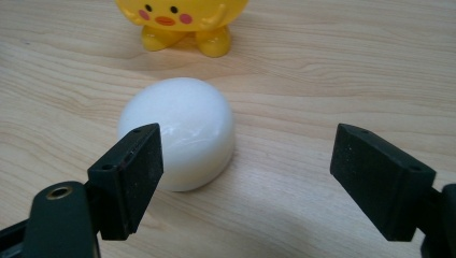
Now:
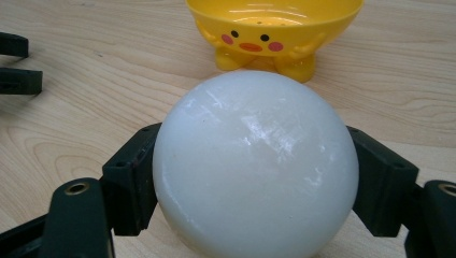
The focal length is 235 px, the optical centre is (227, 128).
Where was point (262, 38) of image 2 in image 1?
[172, 10]
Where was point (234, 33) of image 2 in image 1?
[148, 7]
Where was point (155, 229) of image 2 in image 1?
hidden
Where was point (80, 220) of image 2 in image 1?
on the gripper
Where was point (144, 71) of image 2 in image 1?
[73, 55]
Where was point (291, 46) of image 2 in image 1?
[199, 18]
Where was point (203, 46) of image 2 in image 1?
[133, 32]
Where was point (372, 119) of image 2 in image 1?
[275, 80]
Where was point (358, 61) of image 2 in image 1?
[267, 39]
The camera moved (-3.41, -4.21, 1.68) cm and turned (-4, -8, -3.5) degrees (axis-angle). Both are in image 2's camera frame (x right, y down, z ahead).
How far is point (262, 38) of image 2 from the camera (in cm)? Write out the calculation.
Match in image 1: (172, 10)
Lens distortion: small
Corrected for the turn = (172, 10) rotated by (4, 8, 3.5) degrees = (212, -11)
Shift in x = 212 - 262 = -50 px
Pixels from centre = 212 - 227 = -15 px
Depth = (focal length * move right - pixels from centre * move ahead) / shift = (235 * (-3.41) - (-15) * 1.68) / (-50) = (-801.35 - (-25.2)) / (-50) = -776.15 / (-50) = 15.5 cm
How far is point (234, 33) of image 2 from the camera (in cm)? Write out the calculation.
Match in image 1: (148, 7)
Lens distortion: small
Corrected for the turn = (148, 7) rotated by (4, 8, 3.5) degrees = (189, -14)
Shift in y = -14 - 33 = -47 px
Pixels from centre = -14 - 128 = -142 px
Depth = (focal length * move down - pixels from centre * move ahead) / shift = (235 * (-4.21) - (-142) * 1.68) / (-47) = (-989.35 - (-238.56)) / (-47) = -750.79 / (-47) = 16.0 cm
